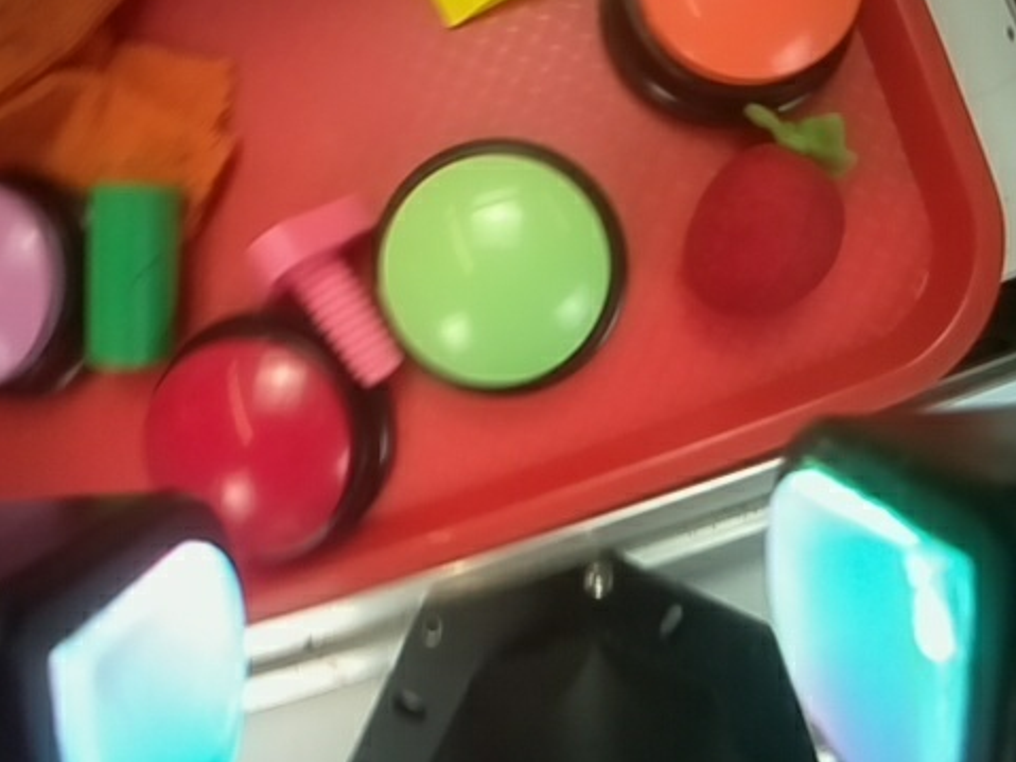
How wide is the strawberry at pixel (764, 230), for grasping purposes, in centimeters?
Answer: Somewhere near 4.3cm.
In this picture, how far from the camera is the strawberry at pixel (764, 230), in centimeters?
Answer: Maybe 20.3cm.
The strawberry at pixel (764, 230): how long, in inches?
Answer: close to 2.5in
